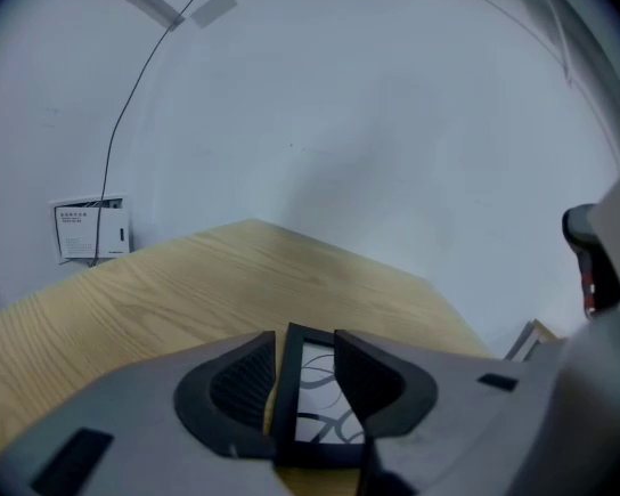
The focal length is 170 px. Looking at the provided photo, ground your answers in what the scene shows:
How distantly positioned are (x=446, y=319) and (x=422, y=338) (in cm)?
13.0

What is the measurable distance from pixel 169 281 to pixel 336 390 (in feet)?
0.670

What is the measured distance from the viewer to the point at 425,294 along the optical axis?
1.229ft

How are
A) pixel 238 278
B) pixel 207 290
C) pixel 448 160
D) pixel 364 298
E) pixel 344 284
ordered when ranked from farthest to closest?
pixel 448 160 > pixel 344 284 > pixel 364 298 > pixel 238 278 > pixel 207 290

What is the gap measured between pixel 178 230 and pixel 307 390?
73.4cm

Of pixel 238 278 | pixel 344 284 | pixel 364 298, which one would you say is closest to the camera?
pixel 238 278

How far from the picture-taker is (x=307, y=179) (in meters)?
0.473

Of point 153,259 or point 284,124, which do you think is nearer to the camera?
point 153,259

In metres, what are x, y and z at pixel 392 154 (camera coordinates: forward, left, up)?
(0.419, -0.232, 0.259)

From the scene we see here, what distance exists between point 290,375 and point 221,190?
22.33 inches

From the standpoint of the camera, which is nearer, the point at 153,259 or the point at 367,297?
the point at 153,259

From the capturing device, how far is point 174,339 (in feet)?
0.354

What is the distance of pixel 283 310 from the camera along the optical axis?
190mm

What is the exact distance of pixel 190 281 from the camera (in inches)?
6.96

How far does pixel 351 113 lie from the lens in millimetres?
400

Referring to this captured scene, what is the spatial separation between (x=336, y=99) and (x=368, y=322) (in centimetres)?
54.8

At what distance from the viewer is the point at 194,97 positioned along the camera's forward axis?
1.391 ft

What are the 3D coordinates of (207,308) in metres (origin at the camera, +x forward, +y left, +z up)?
(0.152, 0.102, -0.062)

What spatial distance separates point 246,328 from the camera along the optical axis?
14.9 cm

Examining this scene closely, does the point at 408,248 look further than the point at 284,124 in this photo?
Yes

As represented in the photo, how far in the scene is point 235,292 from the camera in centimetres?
19.0

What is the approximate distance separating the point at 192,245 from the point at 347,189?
0.404 meters

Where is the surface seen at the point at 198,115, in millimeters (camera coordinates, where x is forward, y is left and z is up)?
(445, 388, 468)
